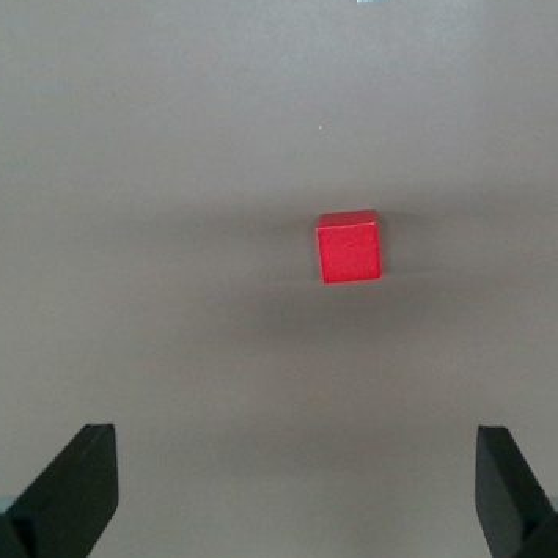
Q: Which way is the red block seen at x=348, y=234 from the gripper, left or right?
A: right
Q: how far do the fingers have to go forward to get to the red block seen at x=348, y=234
A: 33.2 centimetres
Q: Please tell me if, in the camera image, the end effector must shift up or down to be aimed at the red block seen at x=348, y=234.
A: up
